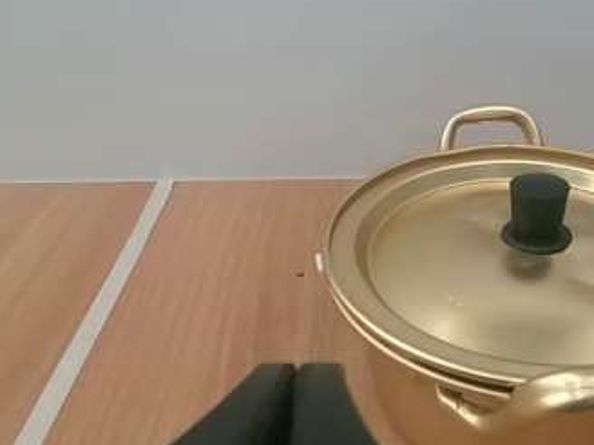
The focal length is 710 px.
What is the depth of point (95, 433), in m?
0.296
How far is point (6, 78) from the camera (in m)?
0.464
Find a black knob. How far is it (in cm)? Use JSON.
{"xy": [536, 228], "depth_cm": 27.4}
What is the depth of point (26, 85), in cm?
46.7
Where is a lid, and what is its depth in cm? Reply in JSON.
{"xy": [509, 265], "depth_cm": 26.8}
